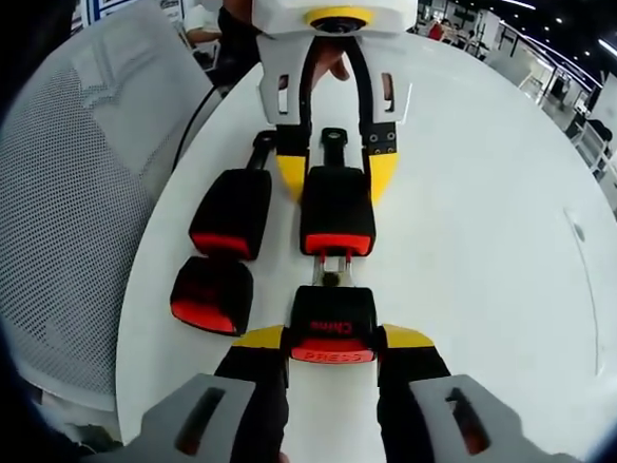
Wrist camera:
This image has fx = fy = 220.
Prompt: So how far is the spot at (363, 223) from the spot at (336, 384) in millimetres? Roughly is fine. Number only.
Response: 105

Prompt: Of the spot at (363, 223) and the spot at (478, 200), which is a longer way from the camera?
Response: spot at (478, 200)

Prompt: Give me the range from the camera to the spot at (430, 158). Give it in millimetres. Roughly is fine. Number only.
Response: 227

Prompt: Is the spot at (336, 384) or is the spot at (182, 179) the farther one from the camera?
Response: spot at (182, 179)

Prompt: Would you say the spot at (237, 89) is behind the spot at (247, 265), depth-wise, from the camera's view?
Response: yes

Prompt: Based on this photo, what's the distance between the spot at (478, 200) and the spot at (430, 158) in millimetres? Roughly is fine. Number only.
Response: 75

Prompt: If you measured straight from the spot at (182, 179) to the spot at (247, 265) with a ruler, what would you get in millimetres? Roughly is fine. Number only.
Response: 131

